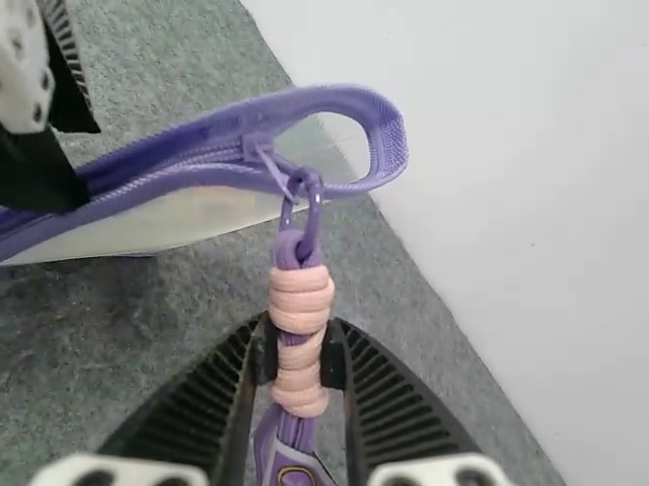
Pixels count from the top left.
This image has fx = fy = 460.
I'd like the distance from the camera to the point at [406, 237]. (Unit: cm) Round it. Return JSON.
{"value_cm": 55}
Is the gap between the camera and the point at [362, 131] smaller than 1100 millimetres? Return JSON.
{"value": true}
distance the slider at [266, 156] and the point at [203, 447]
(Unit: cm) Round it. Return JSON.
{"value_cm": 10}
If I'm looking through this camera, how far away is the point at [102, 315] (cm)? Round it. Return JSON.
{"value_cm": 29}
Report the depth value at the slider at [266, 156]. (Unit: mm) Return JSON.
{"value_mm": 152}
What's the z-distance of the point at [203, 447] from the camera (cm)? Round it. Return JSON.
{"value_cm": 8}
